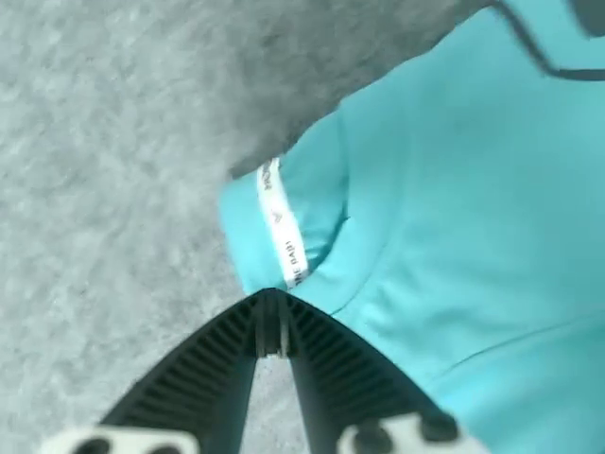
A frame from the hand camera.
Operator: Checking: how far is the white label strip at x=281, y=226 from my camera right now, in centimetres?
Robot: 17.4 centimetres.
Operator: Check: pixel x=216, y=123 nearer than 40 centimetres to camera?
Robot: Yes.
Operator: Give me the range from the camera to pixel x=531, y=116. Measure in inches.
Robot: 6.4 inches.
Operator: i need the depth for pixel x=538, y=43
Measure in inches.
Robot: 6.1 inches.
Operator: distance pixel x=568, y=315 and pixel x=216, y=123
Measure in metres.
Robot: 0.170 metres.
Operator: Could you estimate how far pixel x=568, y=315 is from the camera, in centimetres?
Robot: 18.2 centimetres.
